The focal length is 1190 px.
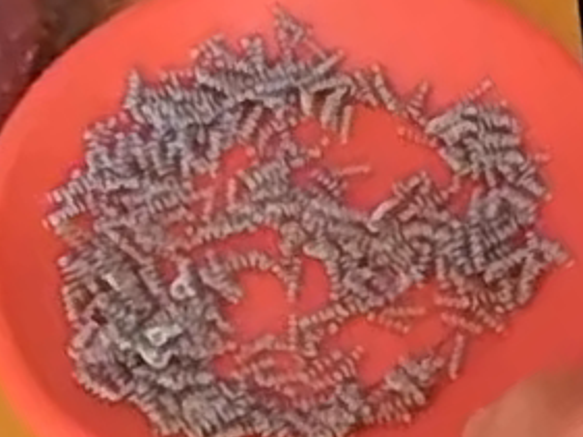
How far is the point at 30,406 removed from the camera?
0.338 m

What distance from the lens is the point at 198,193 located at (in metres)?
0.395

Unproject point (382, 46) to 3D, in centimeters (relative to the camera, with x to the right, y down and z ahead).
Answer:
(3.1, -6.0, 41.2)

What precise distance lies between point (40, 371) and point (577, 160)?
0.169 meters

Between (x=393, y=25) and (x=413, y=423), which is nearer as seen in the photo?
(x=413, y=423)

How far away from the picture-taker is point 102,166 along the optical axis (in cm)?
39.5

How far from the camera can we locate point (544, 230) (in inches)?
14.52

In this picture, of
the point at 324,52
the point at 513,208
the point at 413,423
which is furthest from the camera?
the point at 324,52

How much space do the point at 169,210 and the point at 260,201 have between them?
0.030 meters

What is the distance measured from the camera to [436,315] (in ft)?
1.197

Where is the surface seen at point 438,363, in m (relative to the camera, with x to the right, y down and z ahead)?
(0.044, 0.044, 0.356)

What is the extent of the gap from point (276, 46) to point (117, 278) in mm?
98

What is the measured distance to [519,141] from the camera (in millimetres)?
385

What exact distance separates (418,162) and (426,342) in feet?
0.213

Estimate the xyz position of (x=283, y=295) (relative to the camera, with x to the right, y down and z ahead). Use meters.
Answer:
(-0.002, 0.024, 0.374)

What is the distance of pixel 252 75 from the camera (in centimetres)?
41.2

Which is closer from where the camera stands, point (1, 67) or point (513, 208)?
point (513, 208)

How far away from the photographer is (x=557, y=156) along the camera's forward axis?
37.0 centimetres

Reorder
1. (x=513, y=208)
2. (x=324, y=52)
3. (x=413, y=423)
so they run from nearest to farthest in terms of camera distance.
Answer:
1. (x=413, y=423)
2. (x=513, y=208)
3. (x=324, y=52)

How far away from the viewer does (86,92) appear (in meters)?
0.400

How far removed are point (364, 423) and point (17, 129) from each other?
143 mm

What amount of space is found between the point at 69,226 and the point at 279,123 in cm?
7.6

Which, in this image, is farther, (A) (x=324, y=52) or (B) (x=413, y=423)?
(A) (x=324, y=52)
